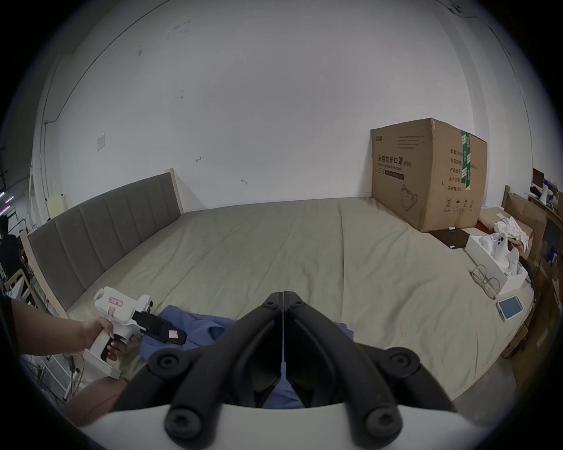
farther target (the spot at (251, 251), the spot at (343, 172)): the spot at (343, 172)
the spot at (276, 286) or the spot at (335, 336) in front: the spot at (335, 336)
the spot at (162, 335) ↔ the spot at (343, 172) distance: 48.8 in
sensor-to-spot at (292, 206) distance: 40.4 in
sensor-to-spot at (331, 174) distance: 43.0 in
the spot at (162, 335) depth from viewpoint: 9.3 in
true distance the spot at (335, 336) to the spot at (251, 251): 21.6 in
